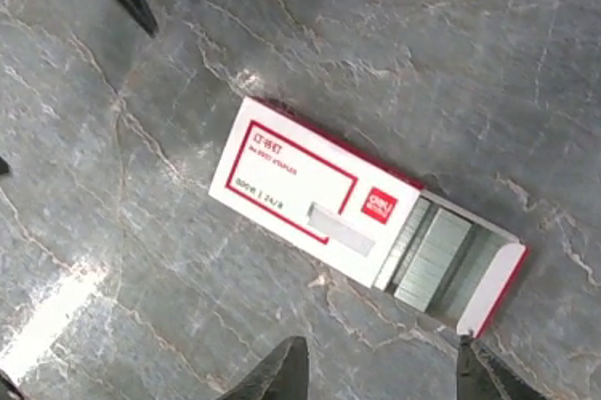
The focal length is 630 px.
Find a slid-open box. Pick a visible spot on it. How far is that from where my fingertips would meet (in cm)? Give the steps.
Where the fingertips would meet: pixel (380, 353), depth ≈ 14.9 cm
Slid-open box: pixel (409, 244), depth ≈ 21.5 cm
Ahead = object depth - fingertip depth = 21.5 - 14.9 = 6.6 cm
Right of the fingertips ≈ 0.9 cm
Down from the fingertips ≈ -2.9 cm
Distance = sqrt(ahead^2 + right^2 + down^2) = sqrt(6.6^2 + 0.9^2 + (-2.9)^2) = 7.3 cm
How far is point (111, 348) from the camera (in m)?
0.27
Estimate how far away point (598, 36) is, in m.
0.19
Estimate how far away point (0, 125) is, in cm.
25.4
